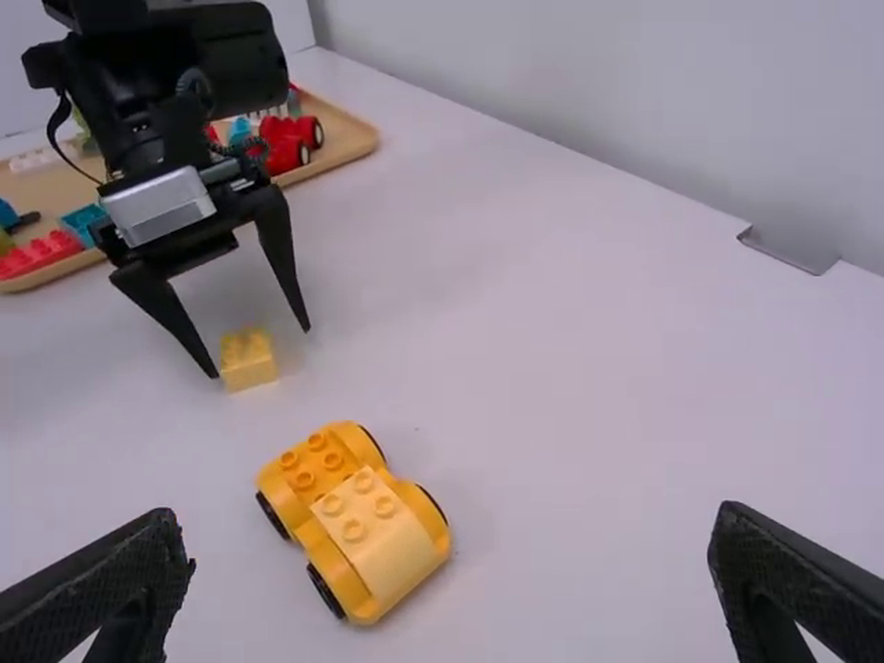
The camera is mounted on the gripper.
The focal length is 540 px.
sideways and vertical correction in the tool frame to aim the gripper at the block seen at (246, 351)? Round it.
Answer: Left by 12 centimetres, down by 8 centimetres
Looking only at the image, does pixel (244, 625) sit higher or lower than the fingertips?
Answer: Lower
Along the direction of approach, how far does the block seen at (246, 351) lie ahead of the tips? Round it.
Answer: About 22 centimetres
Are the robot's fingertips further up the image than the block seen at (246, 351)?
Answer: No
